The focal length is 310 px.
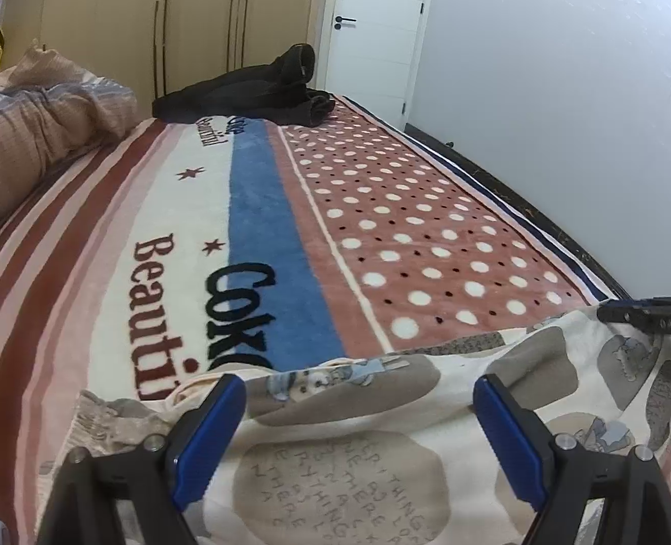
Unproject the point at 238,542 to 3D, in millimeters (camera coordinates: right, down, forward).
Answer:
(-53, 133, 107)

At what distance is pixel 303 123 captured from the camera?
675 millimetres

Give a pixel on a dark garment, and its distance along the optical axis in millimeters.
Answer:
(256,92), 705 millimeters

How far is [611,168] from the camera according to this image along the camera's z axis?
0.970 m

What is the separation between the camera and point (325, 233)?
1.107 feet

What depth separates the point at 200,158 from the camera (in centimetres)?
51.7

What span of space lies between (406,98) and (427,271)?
272.5cm

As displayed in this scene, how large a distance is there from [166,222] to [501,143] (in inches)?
76.43

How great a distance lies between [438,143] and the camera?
2225 mm

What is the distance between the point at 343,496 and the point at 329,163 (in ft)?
1.571

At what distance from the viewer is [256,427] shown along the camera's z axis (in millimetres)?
140

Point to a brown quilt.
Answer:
(18, 122)

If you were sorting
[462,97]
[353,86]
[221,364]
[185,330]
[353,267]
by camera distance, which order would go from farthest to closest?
[353,86] > [462,97] > [353,267] > [185,330] > [221,364]

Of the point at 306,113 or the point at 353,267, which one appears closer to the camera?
the point at 353,267

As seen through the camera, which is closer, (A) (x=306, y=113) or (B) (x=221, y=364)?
(B) (x=221, y=364)

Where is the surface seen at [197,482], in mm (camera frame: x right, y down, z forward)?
(-38, 54, 63)

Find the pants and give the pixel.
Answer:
[353, 478]

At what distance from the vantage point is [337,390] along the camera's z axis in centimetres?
14.7

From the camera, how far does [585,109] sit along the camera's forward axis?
1.004 meters

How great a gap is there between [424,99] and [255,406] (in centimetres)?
274.9

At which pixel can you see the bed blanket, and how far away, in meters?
(262, 234), 0.332 meters
